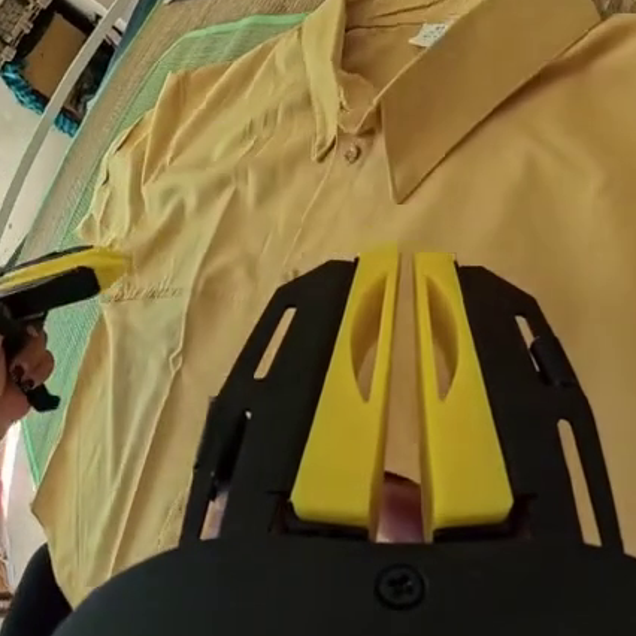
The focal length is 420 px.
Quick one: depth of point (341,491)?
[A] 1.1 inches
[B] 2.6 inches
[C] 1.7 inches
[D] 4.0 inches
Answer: B
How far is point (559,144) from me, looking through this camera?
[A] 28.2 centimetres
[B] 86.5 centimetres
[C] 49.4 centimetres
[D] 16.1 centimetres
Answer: D
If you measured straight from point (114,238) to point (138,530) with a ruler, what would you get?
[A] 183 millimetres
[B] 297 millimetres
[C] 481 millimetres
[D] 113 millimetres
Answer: B
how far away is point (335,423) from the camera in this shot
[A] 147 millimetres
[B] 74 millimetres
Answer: B
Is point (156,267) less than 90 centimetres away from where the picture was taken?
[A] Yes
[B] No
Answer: A
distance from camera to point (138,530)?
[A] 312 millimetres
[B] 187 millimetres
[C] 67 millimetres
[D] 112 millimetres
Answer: A
